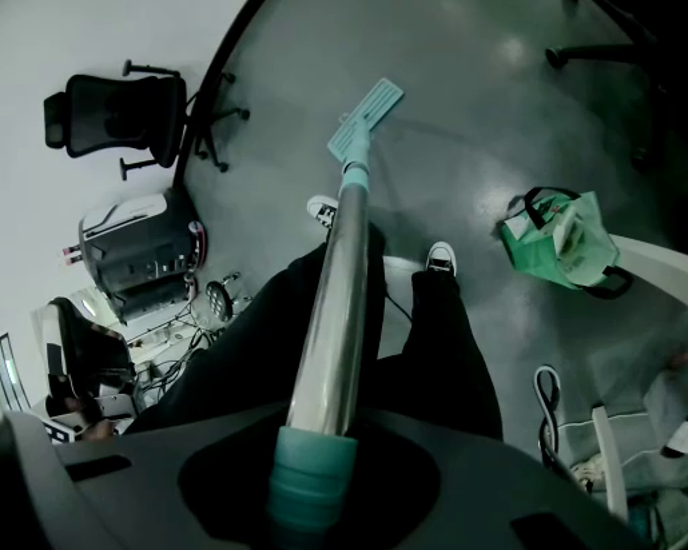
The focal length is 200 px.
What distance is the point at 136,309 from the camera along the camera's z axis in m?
1.65

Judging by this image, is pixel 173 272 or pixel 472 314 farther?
pixel 173 272

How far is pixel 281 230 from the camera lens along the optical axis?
3.679ft

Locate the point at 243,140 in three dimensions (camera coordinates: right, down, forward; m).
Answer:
(-0.602, -0.873, 1.084)

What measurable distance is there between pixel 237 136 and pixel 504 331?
5.772 ft

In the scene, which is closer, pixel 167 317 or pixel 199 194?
pixel 199 194

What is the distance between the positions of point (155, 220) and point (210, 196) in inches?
22.88

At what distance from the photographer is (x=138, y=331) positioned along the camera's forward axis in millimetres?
1855

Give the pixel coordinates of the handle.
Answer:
(337, 305)

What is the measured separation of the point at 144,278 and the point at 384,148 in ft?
7.11

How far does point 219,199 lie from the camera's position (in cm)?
138.1

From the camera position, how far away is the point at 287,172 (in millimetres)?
987

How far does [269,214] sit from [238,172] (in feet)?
1.38

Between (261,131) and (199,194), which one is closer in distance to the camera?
(261,131)

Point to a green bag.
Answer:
(557, 239)

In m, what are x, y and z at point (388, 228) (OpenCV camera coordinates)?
(0.176, -0.184, 0.806)

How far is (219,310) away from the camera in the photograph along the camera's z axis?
1.46 metres

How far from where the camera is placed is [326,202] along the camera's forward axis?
3.028 feet

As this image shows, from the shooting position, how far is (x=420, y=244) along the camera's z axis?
0.76 metres
